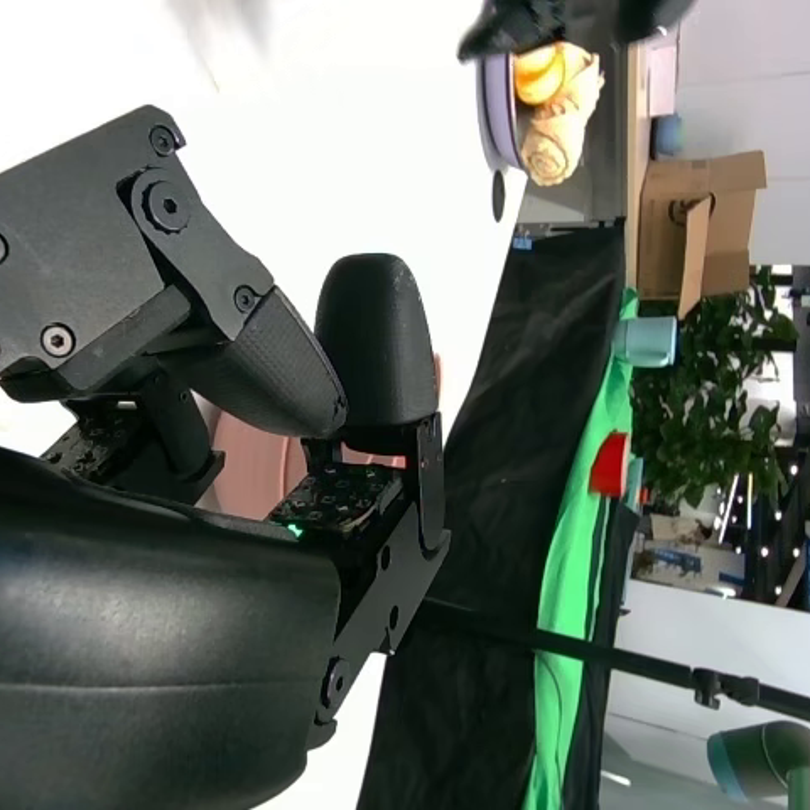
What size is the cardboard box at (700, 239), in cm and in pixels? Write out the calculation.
Actual size ≈ 34.0 cm
Edge pixels: (697, 300), (704, 160)
Size in the image = √((704 − 697)² + (300 − 160)²) = 140 px
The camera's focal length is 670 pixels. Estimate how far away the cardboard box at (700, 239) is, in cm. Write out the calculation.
Depth = focal length × actual size / size in the image = 670 × 34.0 / 140 = 162.7 cm
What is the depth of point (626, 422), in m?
1.068
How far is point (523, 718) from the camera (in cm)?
88.7
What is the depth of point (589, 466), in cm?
91.3
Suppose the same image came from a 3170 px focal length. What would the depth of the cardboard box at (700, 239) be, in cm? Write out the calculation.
Depth = focal length × actual size / size in the image = 3170 × 34.0 / 140 = 769.9 cm
